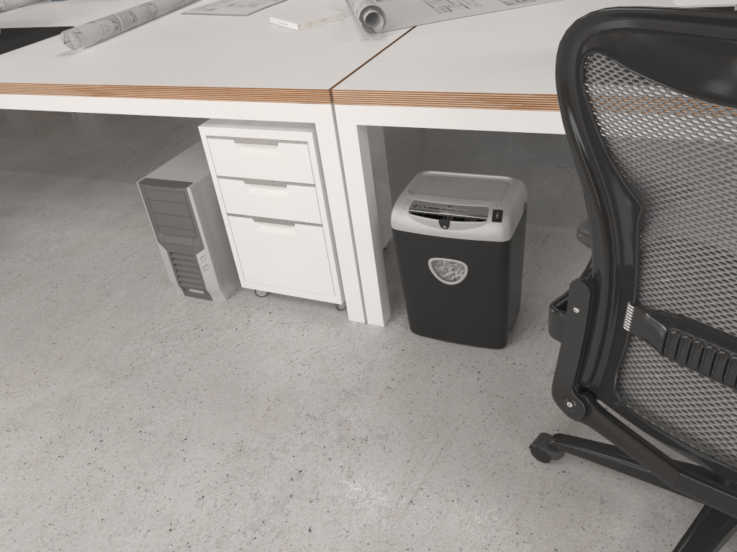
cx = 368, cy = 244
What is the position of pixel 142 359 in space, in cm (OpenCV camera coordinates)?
(-72, 37, 202)

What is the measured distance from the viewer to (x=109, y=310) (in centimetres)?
228

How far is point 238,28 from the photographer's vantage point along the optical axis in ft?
8.00

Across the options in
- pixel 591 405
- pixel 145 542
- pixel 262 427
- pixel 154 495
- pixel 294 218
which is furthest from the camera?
pixel 294 218

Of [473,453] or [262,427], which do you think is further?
[262,427]

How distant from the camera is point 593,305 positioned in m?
1.02

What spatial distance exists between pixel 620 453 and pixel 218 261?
54.4 inches

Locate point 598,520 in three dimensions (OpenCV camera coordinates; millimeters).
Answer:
(492, 593, 1363)

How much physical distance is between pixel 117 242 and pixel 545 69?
1936 millimetres

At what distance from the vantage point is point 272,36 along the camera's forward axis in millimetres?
2250

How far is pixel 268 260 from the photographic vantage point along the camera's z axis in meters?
2.07

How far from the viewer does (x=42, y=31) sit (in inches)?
113

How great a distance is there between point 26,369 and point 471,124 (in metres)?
1.60

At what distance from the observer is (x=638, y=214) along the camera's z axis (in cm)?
88

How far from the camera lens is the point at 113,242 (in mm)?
2718

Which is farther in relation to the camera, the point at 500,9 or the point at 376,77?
the point at 500,9

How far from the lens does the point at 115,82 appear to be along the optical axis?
6.44ft

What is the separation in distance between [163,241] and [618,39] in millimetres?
1725

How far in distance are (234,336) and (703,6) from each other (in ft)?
5.76

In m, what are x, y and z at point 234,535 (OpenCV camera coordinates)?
(-0.30, 0.66, 1.44)

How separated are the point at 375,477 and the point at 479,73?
3.37 feet

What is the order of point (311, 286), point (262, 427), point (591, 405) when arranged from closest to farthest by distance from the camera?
1. point (591, 405)
2. point (262, 427)
3. point (311, 286)

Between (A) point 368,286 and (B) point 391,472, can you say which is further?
(A) point 368,286
